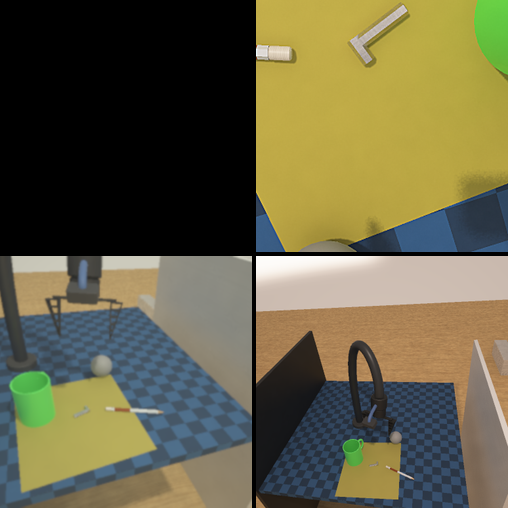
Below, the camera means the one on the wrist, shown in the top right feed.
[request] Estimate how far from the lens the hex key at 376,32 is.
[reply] 26.4cm
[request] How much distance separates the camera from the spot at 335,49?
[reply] 27.3cm
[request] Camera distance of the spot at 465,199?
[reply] 30.4cm
